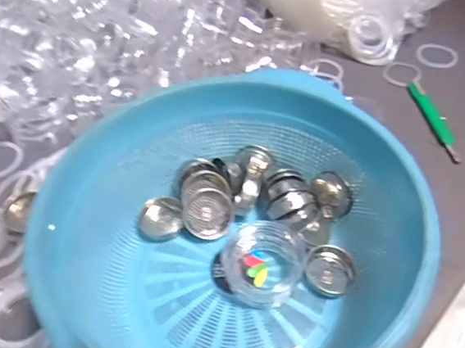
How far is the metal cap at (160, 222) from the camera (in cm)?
45.7
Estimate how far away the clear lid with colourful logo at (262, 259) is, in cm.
41.3
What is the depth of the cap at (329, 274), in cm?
41.8
